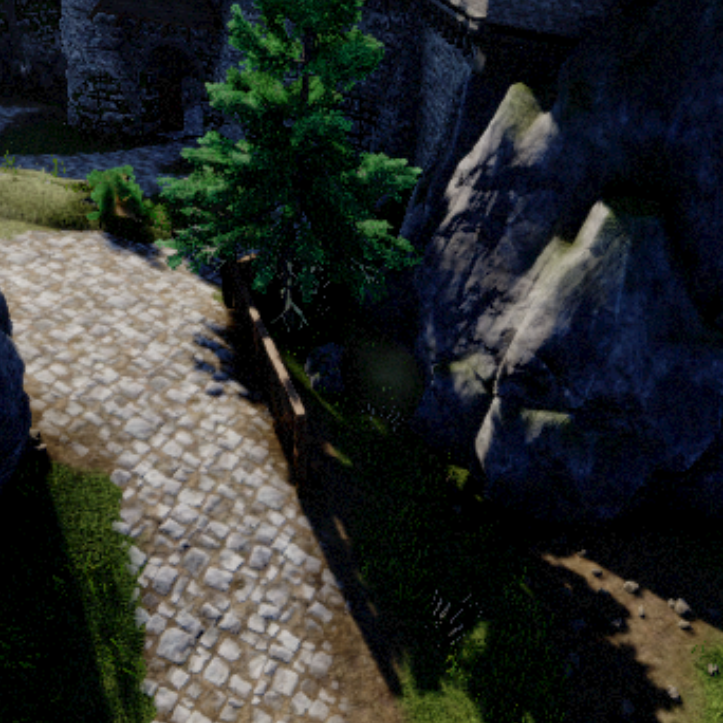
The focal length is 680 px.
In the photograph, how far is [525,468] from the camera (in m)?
13.8

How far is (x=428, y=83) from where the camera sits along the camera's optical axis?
24.2 meters

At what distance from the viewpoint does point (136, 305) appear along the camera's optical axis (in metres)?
15.9

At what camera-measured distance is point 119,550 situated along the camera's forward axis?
37.9 feet

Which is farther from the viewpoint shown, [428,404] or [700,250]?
[428,404]

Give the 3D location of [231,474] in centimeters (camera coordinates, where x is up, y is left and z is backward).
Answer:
(-201, 230, -1281)

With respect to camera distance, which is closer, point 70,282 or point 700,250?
point 700,250

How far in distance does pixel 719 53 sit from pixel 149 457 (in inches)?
528

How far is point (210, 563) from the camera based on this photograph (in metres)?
11.6

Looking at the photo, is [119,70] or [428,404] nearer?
[428,404]

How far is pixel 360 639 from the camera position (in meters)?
11.2

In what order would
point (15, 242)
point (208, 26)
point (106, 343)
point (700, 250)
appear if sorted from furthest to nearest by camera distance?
point (208, 26)
point (15, 242)
point (106, 343)
point (700, 250)

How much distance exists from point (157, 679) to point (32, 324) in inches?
306

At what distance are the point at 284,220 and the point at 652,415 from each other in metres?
8.69

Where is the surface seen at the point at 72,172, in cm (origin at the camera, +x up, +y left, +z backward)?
(756, 1122, -2739)

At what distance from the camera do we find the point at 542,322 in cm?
1346

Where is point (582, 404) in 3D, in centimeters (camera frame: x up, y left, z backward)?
(-82, -437, -1299)

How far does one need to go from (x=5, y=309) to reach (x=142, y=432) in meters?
3.21

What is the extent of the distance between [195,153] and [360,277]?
4.63 m

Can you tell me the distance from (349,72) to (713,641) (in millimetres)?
12610

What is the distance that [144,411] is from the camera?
13.5 metres

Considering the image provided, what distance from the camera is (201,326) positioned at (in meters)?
15.9

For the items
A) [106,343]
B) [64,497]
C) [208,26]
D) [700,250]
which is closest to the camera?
[64,497]
